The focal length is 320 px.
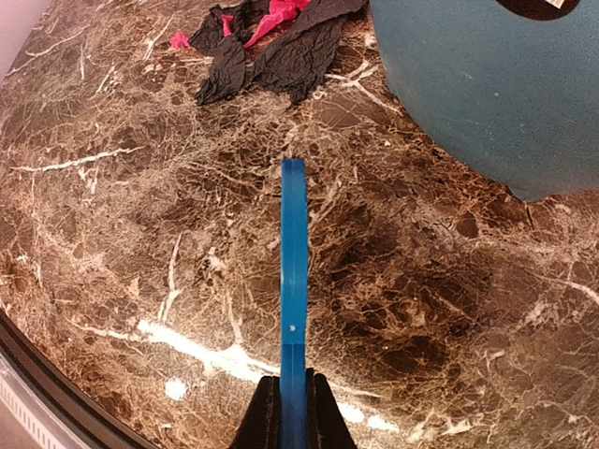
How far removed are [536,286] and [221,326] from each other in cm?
22.0

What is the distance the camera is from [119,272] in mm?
246

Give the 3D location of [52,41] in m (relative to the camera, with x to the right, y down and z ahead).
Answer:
(-0.414, -0.320, 0.388)

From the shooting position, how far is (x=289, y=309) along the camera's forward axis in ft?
0.295

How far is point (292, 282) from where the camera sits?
88mm

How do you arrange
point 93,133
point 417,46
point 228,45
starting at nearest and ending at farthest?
point 417,46 < point 228,45 < point 93,133

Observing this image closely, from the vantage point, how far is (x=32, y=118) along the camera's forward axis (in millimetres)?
345

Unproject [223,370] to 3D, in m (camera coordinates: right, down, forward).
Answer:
(-0.048, 0.103, 0.208)

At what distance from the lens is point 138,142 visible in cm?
26.9

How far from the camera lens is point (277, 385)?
84 mm

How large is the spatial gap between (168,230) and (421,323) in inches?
7.70

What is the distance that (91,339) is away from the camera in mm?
242

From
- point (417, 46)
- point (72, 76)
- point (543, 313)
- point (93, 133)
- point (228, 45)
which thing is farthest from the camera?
point (72, 76)

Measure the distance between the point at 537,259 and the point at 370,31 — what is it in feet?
0.728

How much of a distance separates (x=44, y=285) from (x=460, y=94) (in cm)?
38.9

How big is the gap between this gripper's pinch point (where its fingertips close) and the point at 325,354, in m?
0.108

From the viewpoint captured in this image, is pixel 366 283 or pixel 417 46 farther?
pixel 366 283

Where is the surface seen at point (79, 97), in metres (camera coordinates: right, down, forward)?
(-0.262, -0.158, 0.316)

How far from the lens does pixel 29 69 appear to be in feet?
1.286

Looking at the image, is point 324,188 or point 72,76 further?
point 72,76

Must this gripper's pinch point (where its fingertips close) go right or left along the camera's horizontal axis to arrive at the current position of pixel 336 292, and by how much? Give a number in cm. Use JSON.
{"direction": "right", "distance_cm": 2.9}

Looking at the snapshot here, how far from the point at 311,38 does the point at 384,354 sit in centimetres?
23.4

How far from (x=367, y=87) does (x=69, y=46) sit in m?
0.457

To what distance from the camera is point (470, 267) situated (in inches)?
7.20

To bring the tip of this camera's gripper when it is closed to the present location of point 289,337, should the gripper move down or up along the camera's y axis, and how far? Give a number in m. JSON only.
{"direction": "up", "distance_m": 0.018}

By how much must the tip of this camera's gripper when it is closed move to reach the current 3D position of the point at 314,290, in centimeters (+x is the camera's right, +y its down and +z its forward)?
(1.5, -1.0, 11.2)

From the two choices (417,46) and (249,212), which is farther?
(249,212)
